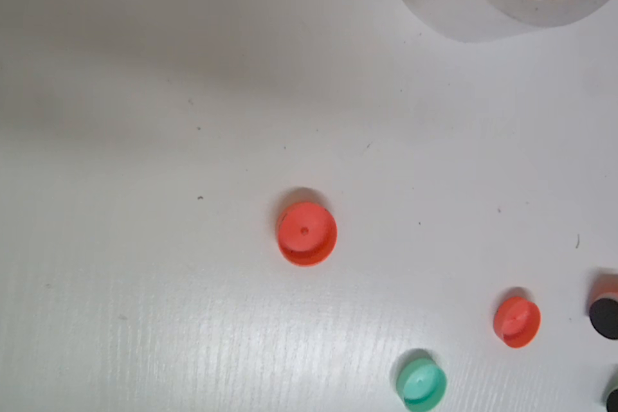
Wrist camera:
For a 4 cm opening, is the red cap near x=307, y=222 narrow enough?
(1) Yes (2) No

1

